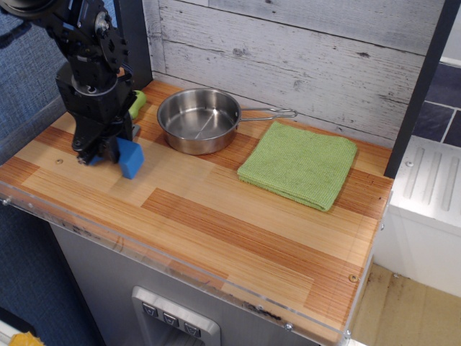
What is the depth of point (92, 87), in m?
0.39
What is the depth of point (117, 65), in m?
0.39
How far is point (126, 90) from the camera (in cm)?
45.3
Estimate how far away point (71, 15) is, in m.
0.31
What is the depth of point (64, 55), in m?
0.38
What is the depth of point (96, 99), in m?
0.40
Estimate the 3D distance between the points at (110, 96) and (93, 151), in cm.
5.8
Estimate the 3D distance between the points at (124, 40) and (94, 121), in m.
0.09
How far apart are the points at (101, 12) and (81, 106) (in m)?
0.11
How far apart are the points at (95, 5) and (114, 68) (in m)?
0.06
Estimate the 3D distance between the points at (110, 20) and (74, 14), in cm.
4.8
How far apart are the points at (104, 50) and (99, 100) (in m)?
0.06
